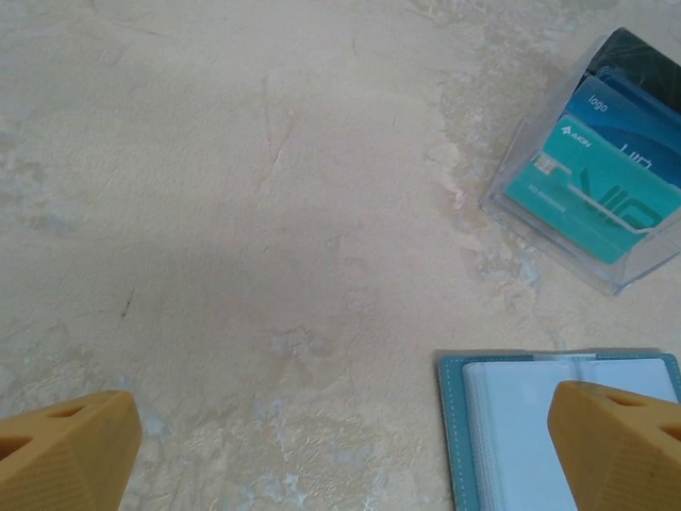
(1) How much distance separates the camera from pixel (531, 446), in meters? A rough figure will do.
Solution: 0.20 meters.
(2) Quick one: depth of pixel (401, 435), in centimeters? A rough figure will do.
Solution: It's about 20 centimeters away.
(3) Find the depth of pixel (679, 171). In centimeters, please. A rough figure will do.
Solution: That's 24 centimeters.
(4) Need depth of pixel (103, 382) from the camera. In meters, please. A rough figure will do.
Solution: It's roughly 0.18 meters from the lens.
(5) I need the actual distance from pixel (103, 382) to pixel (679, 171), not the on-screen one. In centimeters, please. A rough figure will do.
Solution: My estimate is 32 centimeters.
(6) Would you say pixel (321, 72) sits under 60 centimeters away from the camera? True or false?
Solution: true
